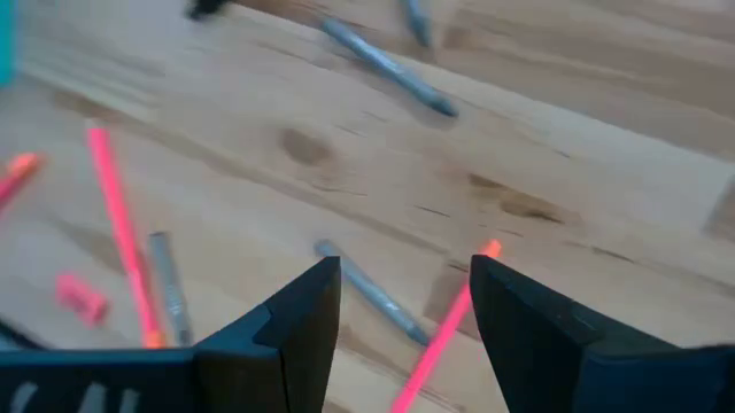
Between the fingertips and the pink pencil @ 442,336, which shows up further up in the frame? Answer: the fingertips
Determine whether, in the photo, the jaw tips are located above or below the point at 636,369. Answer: above
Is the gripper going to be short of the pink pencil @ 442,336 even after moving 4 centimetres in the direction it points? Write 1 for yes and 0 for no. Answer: 1
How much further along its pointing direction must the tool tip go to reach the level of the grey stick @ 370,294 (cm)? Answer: 9.4
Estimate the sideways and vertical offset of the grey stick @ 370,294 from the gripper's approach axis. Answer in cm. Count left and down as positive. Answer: +1.4, +7.1
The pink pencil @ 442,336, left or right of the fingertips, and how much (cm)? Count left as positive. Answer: -2.9
